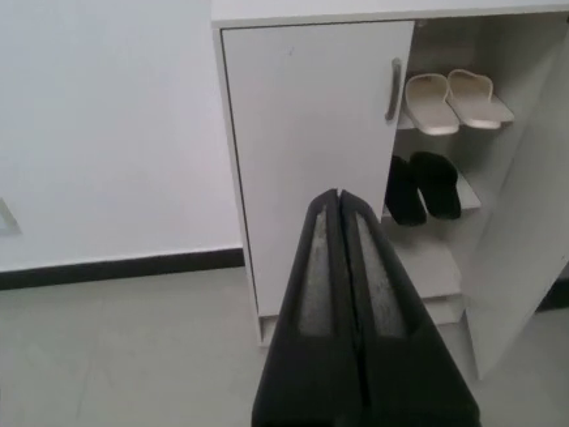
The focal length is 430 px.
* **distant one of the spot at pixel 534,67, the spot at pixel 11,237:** The spot at pixel 11,237
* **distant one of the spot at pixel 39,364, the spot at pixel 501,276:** The spot at pixel 39,364
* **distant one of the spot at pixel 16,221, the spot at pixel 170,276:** The spot at pixel 170,276
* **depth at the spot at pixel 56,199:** 1101 millimetres
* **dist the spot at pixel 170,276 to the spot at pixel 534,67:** 1066 millimetres
